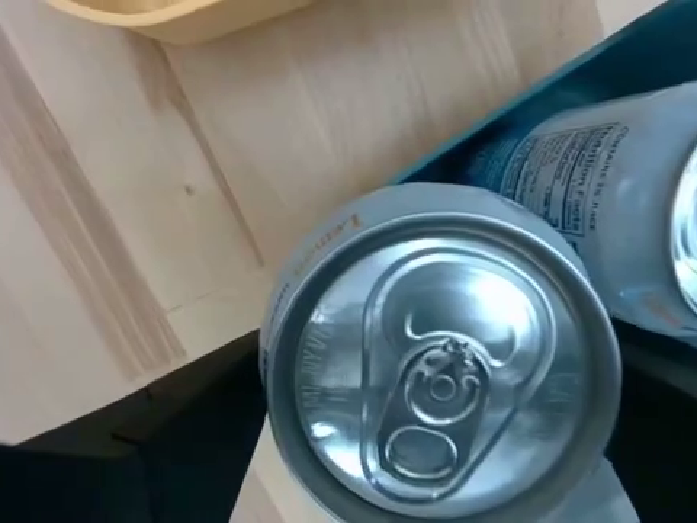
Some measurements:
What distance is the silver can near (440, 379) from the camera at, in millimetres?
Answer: ~78mm
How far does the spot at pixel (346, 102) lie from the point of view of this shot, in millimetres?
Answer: ~199mm
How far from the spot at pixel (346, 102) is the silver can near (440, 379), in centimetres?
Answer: ~15.0cm
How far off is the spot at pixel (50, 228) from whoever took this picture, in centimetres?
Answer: ~18.8cm
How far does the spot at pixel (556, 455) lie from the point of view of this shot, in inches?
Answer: ~3.2in
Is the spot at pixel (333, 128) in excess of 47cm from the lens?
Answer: No
